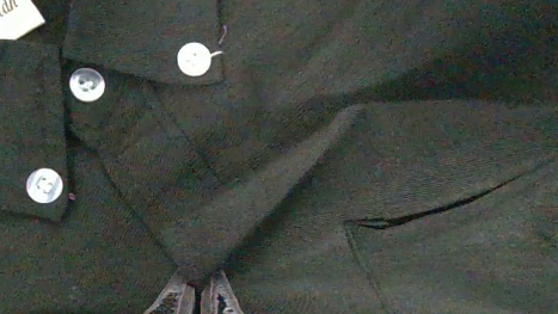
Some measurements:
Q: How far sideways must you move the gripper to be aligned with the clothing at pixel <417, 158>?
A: 7.4 cm to the right
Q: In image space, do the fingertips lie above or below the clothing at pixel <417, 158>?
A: below
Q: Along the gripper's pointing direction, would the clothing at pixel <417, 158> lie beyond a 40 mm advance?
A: yes
